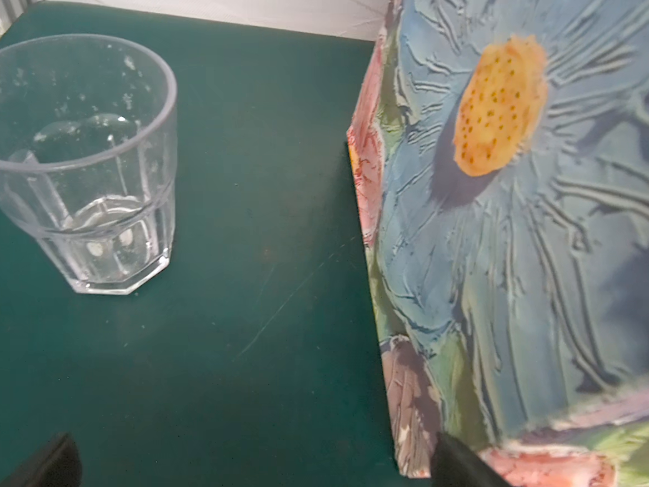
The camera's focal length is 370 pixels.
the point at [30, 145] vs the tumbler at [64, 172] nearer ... The tumbler at [64, 172].
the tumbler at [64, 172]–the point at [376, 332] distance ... 6.1 inches.
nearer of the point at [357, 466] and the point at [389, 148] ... The point at [357, 466].
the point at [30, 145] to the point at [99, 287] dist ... 2.7 inches.
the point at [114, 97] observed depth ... 6.4 inches.
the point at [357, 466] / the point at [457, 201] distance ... 4.2 inches.
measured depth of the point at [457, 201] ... 5.1 inches.
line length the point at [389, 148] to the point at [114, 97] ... 5.3 inches.
